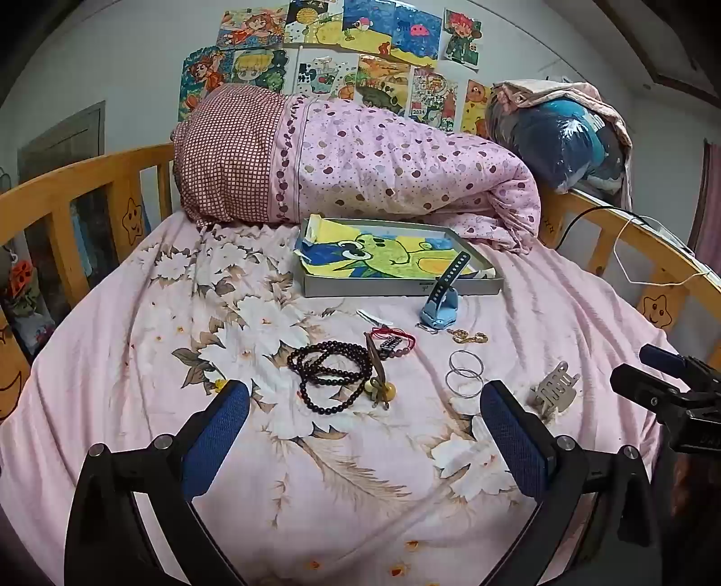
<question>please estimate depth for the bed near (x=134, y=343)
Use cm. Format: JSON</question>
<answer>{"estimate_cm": 23.4}</answer>
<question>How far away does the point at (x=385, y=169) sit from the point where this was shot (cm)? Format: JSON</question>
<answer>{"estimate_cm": 53.6}</answer>
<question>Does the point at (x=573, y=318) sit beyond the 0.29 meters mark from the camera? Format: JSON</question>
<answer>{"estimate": true}</answer>
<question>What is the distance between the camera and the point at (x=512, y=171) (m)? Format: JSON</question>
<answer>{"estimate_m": 0.551}</answer>
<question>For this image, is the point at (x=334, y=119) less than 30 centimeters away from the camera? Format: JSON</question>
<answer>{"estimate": false}</answer>
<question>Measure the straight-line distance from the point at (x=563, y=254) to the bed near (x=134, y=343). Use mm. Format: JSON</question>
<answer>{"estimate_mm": 933}</answer>
